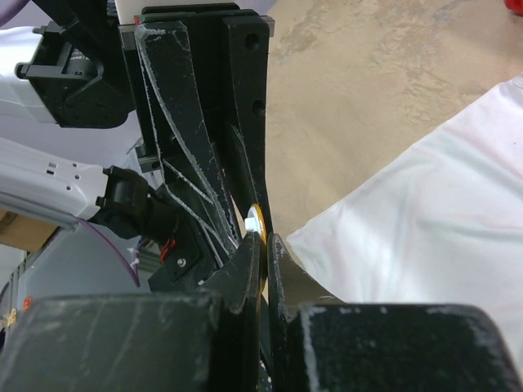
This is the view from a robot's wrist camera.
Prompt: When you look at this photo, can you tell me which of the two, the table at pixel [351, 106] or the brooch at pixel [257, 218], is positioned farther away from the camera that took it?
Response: The more distant is the table.

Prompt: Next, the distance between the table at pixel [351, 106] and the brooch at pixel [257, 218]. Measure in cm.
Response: I get 34.4cm.

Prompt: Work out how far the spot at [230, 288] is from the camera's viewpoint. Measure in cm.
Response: Roughly 8.2cm.

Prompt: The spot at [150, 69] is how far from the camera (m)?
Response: 0.141m from the camera.

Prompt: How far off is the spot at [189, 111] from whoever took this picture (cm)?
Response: Depth: 15.4cm.

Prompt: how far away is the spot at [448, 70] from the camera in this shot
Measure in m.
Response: Roughly 0.386m.

